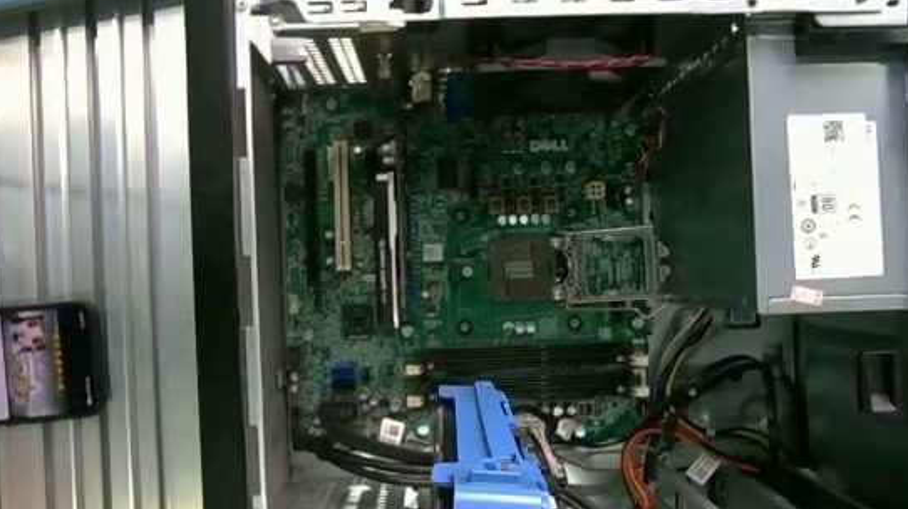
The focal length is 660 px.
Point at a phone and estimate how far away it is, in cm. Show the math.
Position in the image: (14, 364)
Endpoints: (1, 309), (10, 422)
Apparent size = √((10 - 1)² + (422 - 309)²) = 113 px
Physical size ≈ 7.8 cm
Depth = focal length × physical size / apparent size = 660 × 7.8 / 113 = 45.6 cm
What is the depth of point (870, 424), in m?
0.376
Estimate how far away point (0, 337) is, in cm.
44.7
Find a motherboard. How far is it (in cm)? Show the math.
Position in the image: (459, 250)
Endpoints: (285, 267), (657, 264)
Apparent size = √((657 - 285)² + (267 - 264)²) = 372 px
Physical size ≈ 24.6 cm
Depth = focal length × physical size / apparent size = 660 × 24.6 / 372 = 43.6 cm
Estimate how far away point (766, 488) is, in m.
0.395
